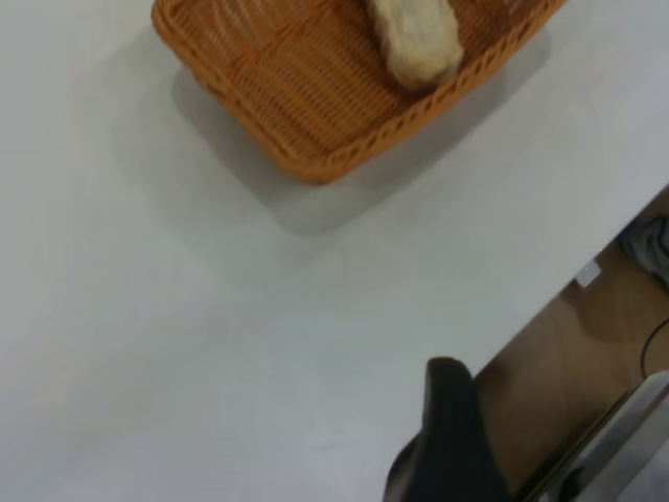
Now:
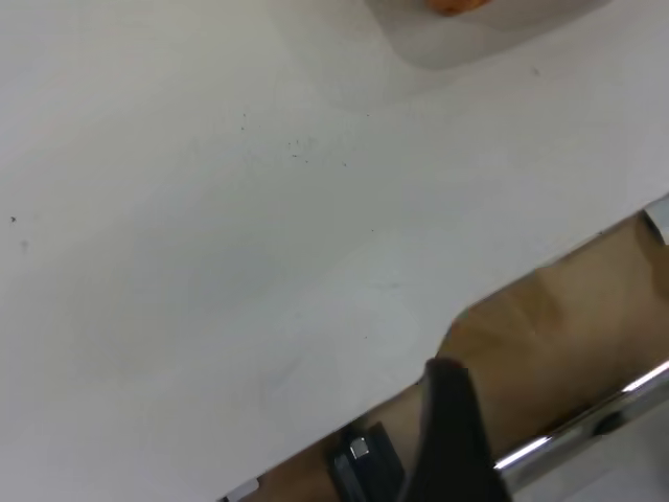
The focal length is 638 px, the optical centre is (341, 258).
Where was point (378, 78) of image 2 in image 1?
[271, 255]
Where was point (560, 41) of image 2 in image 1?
[423, 185]
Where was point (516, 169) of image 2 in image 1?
[414, 311]
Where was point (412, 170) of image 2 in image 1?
[321, 334]
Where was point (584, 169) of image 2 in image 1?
[472, 297]
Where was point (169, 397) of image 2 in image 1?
out of view
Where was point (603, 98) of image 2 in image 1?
[472, 228]
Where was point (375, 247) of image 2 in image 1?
[304, 417]
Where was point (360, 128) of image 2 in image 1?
[264, 305]
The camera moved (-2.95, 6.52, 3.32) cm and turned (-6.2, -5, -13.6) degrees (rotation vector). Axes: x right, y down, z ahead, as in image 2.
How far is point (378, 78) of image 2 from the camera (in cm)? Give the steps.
In image 1: (271, 255)
Lens distortion: small
With the camera's turn undone = (271, 255) rotated by (6.2, 5, 13.6) degrees = (337, 177)
Shift in y = 177 - 78 = 99 px
Pixels from centre = 177 - 258 = -81 px
Depth = (focal length * move down - pixels from centre * move ahead) / shift = (638 * 6.52 - (-81) * 3.32) / 99 = (4159.76 - (-268.92)) / 99 = 4428.68 / 99 = 44.7 cm
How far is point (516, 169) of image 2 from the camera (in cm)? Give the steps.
In image 1: (414, 311)
Lens distortion: small
With the camera's turn undone = (414, 311) rotated by (6.2, 5, 13.6) degrees = (464, 265)
Shift in y = 265 - 169 = 96 px
Pixels from centre = 265 - 258 = 7 px
Depth = (focal length * move down - pixels from centre * move ahead) / shift = (638 * 6.52 - 7 * 3.32) / 96 = (4159.76 - 23.24) / 96 = 4136.52 / 96 = 43.1 cm
